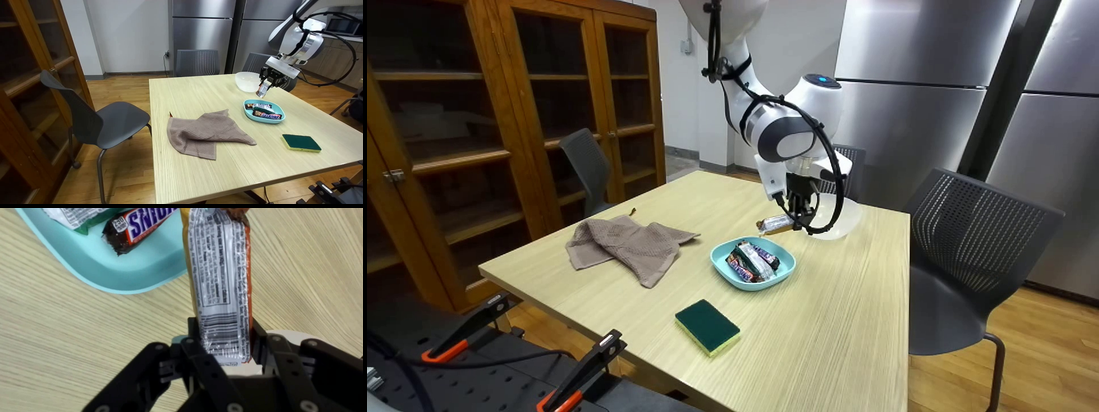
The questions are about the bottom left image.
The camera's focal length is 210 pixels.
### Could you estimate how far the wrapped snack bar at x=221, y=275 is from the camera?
Around 133 millimeters.

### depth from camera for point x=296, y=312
Around 339 millimeters.

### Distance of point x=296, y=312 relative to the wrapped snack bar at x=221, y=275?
Around 264 millimeters.

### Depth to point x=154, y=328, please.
Around 260 millimeters.

